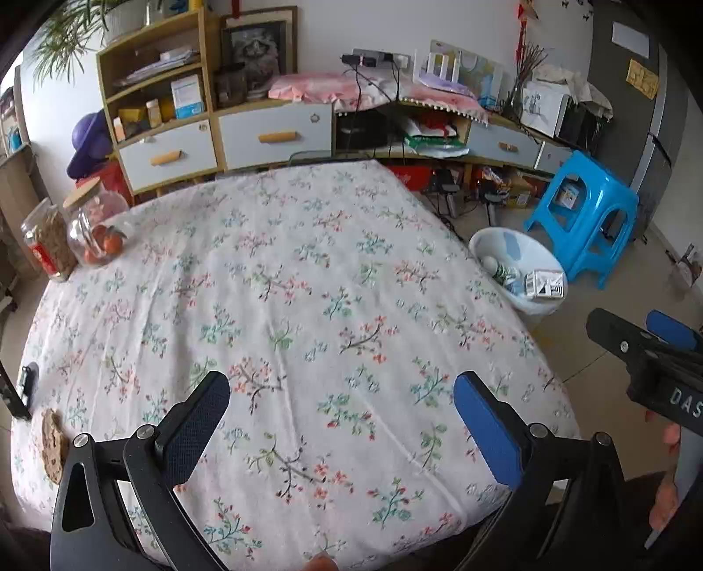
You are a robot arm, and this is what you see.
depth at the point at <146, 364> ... 23.2 cm.
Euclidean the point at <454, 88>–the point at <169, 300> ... 125.6 cm.
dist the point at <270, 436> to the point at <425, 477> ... 13.6 cm.
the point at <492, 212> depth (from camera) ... 101.1 cm.
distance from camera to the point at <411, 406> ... 22.4 cm.
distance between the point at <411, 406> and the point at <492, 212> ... 108.6 cm.
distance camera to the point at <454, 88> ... 82.9 cm.
